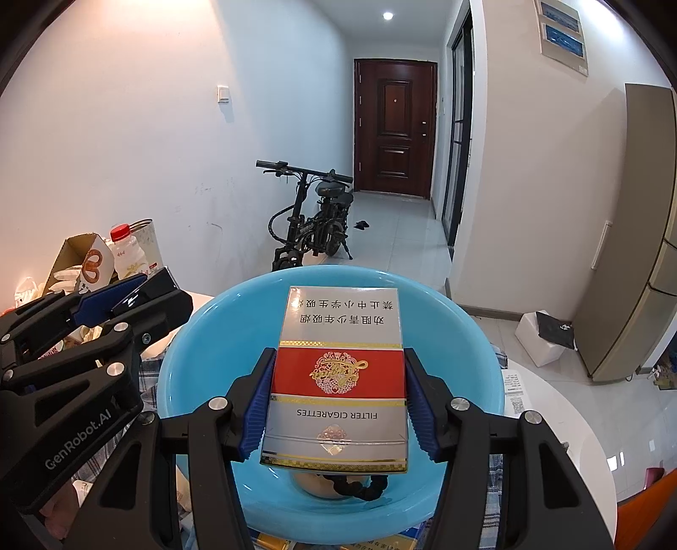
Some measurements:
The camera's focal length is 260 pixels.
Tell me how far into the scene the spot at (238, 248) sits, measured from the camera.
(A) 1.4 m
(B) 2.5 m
(A)
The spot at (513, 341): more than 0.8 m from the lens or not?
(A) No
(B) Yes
(B)
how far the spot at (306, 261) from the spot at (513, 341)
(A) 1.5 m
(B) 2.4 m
(A)
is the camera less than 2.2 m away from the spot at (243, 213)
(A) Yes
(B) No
(A)
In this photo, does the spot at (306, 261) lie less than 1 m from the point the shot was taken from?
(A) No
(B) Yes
(A)
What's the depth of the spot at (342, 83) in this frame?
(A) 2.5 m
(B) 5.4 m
(A)
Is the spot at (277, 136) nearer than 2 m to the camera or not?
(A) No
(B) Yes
(B)
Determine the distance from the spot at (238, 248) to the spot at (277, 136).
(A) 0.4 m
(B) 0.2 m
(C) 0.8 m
(C)
